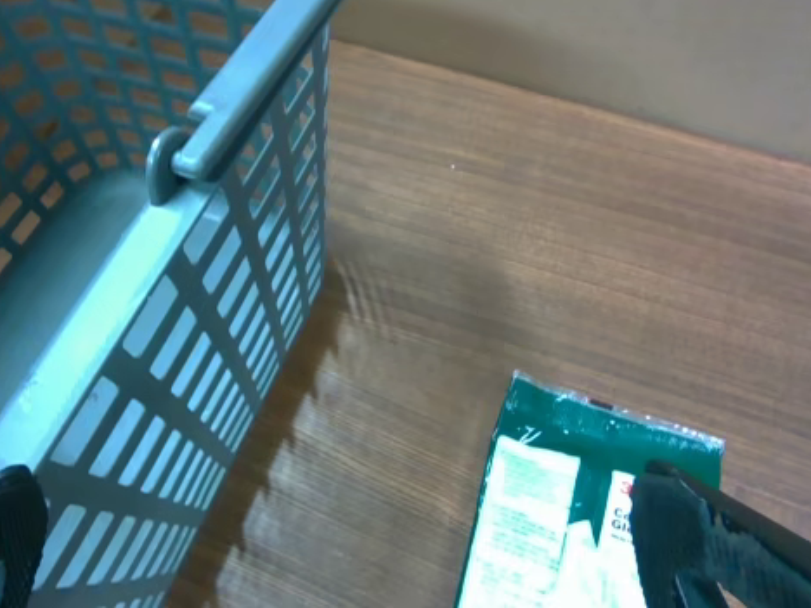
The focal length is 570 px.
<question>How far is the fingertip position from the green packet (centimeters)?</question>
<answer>Approx. 30.9cm.</answer>
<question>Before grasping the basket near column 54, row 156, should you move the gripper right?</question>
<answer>No.</answer>
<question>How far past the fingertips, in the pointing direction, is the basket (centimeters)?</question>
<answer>Approx. 37.5cm.</answer>
